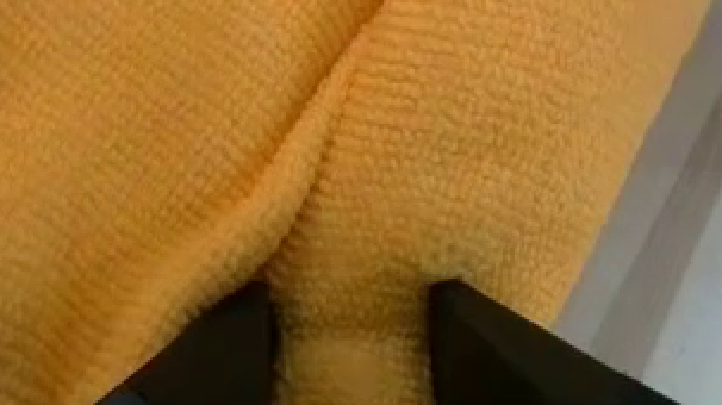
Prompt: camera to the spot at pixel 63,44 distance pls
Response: 10.4cm

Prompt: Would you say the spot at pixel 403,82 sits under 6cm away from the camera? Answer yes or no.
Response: no

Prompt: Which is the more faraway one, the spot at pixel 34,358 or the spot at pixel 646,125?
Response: the spot at pixel 646,125

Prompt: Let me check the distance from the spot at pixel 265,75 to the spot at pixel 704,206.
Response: 7.9cm

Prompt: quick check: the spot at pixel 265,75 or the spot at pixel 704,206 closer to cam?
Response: the spot at pixel 265,75

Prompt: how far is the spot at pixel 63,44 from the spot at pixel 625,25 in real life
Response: 8.5cm

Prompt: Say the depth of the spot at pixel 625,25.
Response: 12.5cm

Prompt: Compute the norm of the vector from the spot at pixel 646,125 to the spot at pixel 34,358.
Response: 10.0cm

